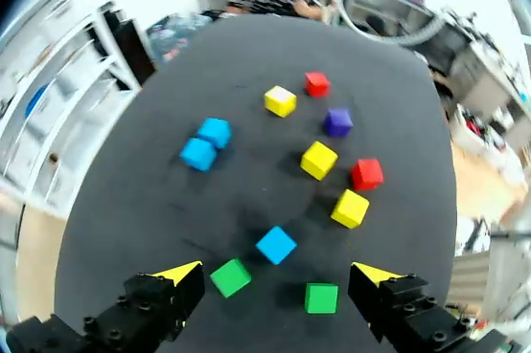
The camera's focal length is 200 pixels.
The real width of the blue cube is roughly 3 cm.
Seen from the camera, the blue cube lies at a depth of 20 cm.
